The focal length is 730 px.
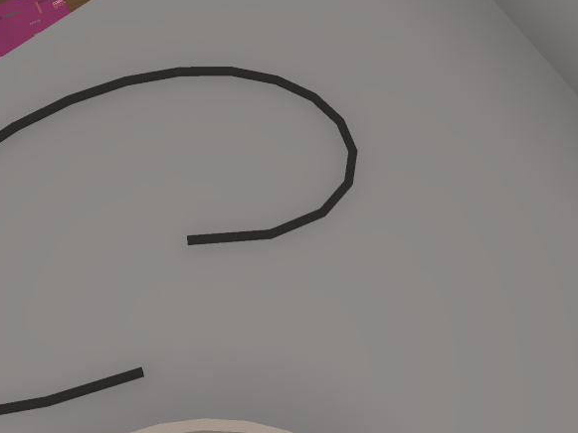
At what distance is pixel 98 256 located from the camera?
9.71 inches

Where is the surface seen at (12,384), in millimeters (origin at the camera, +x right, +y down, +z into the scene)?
(-88, 54, 236)

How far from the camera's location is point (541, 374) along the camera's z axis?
24.8cm

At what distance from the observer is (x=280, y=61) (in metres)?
0.266

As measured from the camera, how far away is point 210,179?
0.255m

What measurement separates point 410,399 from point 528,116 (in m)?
0.112

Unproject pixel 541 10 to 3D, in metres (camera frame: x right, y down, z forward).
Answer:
(0.090, -0.074, 0.258)

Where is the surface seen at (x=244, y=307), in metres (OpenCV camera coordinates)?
(-0.015, 0.031, 0.246)

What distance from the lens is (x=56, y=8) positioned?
0.504 m

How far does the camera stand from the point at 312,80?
0.265 meters

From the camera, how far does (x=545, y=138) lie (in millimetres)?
267

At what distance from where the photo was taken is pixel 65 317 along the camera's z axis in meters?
0.242

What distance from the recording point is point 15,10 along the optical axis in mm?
502
